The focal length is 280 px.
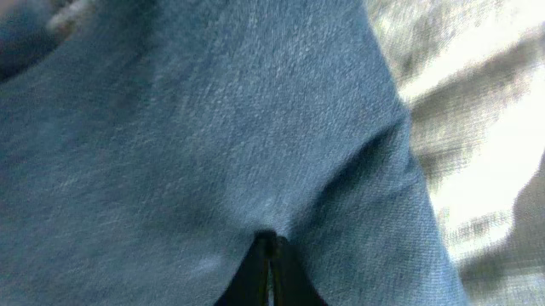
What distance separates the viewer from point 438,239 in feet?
0.331

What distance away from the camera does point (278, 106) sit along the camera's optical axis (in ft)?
0.328

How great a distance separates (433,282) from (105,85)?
14.0 cm

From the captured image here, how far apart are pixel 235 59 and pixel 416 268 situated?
0.099 metres

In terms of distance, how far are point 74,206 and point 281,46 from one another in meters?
0.099

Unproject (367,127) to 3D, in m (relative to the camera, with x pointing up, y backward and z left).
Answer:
(0.010, -0.100, -0.033)

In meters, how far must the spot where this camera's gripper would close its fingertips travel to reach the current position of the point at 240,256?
0.017

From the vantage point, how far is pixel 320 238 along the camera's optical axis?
0.102 metres

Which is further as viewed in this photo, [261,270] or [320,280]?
[320,280]

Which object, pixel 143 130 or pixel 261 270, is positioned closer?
pixel 261 270

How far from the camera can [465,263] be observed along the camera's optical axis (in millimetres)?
106

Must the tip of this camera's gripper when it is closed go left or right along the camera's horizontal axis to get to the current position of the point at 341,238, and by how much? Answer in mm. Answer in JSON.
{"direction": "right", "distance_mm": 25}

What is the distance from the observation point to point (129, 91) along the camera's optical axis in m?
0.102

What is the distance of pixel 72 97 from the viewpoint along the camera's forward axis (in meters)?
0.103

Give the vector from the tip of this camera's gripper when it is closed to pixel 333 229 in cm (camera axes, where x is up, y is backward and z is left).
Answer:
(0.6, -0.6, -2.3)

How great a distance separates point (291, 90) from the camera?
9.9 centimetres

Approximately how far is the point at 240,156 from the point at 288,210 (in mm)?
27

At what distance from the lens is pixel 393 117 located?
0.325 ft

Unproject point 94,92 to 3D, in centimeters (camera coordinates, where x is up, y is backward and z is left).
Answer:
(2.3, -10.3, 6.8)

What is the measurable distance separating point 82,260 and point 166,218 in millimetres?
39

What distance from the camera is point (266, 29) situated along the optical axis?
0.318 feet

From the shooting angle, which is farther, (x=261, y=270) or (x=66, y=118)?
(x=66, y=118)

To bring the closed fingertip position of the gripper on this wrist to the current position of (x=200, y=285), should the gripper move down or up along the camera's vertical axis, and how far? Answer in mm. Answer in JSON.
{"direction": "down", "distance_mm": 18}

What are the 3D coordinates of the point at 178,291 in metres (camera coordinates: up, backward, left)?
(-0.055, -0.109, 0.038)

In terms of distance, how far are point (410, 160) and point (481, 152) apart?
2.3 centimetres
